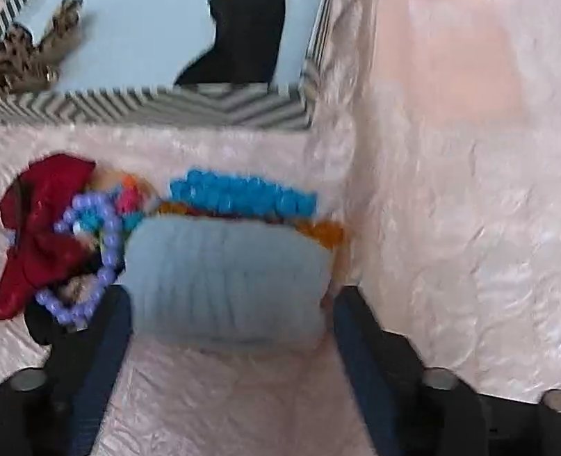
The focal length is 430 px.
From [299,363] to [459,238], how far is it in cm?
8.4

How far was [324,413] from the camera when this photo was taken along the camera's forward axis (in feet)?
0.496

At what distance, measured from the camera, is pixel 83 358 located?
82mm

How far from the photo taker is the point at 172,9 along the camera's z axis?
29.8cm

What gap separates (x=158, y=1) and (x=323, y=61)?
0.169 m

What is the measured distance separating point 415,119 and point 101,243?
0.168m

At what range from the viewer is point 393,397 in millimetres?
72

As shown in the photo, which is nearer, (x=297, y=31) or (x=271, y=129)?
(x=271, y=129)

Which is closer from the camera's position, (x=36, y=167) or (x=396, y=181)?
(x=396, y=181)

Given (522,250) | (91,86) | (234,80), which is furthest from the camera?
(91,86)

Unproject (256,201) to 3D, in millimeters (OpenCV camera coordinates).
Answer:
(-10, -12, 191)

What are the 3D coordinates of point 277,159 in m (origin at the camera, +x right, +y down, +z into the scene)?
(-0.002, -0.035, 0.217)

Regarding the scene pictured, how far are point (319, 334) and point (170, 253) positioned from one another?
0.064 meters

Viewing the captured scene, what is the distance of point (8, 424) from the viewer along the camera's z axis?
5.9 cm

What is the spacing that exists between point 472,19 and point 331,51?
0.324ft

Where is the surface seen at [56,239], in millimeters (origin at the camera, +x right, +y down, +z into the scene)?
(-113, 8, 198)

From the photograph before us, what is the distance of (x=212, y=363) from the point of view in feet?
0.560

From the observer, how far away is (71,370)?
77mm

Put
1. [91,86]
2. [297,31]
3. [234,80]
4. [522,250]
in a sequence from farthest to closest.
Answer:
[91,86]
[297,31]
[234,80]
[522,250]

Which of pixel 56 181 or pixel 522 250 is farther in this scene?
pixel 56 181

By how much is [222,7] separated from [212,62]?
0.063 meters

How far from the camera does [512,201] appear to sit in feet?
0.577

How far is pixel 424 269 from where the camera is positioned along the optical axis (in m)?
0.172
